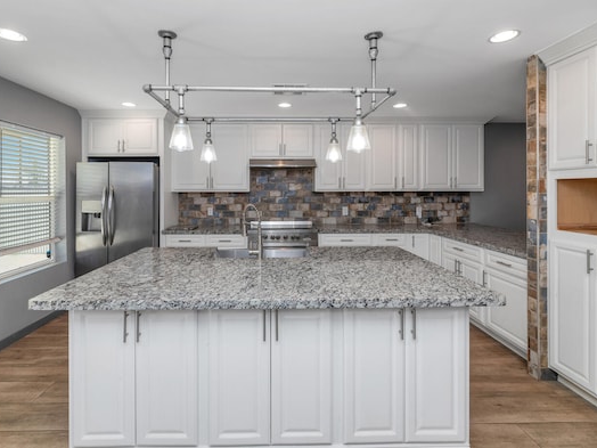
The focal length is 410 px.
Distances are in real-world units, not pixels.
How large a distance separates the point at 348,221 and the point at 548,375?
2889mm

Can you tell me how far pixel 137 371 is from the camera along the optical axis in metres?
1.80

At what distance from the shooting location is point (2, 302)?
3.23m

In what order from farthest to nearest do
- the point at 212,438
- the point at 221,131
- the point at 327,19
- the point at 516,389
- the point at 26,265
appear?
the point at 221,131, the point at 26,265, the point at 516,389, the point at 327,19, the point at 212,438

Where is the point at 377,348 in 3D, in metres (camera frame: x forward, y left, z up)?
(1.88, -0.35, -0.56)

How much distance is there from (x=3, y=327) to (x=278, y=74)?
3024 millimetres

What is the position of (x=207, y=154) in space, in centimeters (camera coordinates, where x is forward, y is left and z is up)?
(282, 63, 48)

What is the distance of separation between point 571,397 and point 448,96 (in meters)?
2.63

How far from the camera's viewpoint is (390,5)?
2.11 m

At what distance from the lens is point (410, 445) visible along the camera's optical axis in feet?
6.26

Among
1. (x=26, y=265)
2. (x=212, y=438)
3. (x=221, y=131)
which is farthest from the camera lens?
(x=221, y=131)

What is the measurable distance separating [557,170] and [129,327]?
2677 millimetres

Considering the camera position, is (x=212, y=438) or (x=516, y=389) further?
(x=516, y=389)

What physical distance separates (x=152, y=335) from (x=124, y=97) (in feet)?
9.26

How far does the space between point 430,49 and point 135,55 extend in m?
1.96

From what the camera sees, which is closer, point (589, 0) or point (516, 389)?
point (589, 0)

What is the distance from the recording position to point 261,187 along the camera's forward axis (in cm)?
523

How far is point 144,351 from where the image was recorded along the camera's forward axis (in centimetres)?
180

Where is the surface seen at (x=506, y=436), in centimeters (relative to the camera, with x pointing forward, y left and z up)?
(221, -108, -110)

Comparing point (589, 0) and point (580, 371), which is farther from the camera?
point (580, 371)

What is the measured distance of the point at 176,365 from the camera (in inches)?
71.7

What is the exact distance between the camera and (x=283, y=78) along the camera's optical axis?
10.8 feet

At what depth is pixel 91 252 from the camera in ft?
13.6
